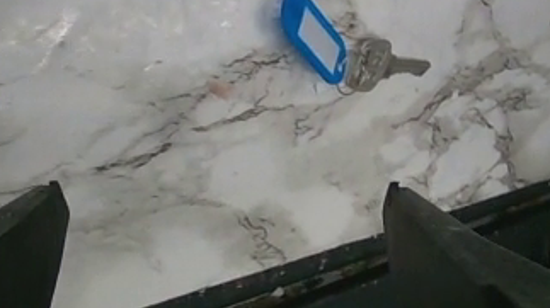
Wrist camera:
in the photo, which way should the gripper shift sideways to get in line with the blue tag at (305, 24)?
Options: left | right
=> right
Hey, the gripper's getting a bit close to the silvery metal key at (373, 63) — which way should it scoot sideways to line up?
Options: right | left
=> right
Would the gripper fingertips overshoot the silvery metal key at (373, 63) given a forward move of 80 mm?
Options: No | Yes
=> No
Would the fingertips end up beyond the blue tag at (305, 24) if the gripper moved forward exactly 60 mm?
Options: Yes | No
=> No
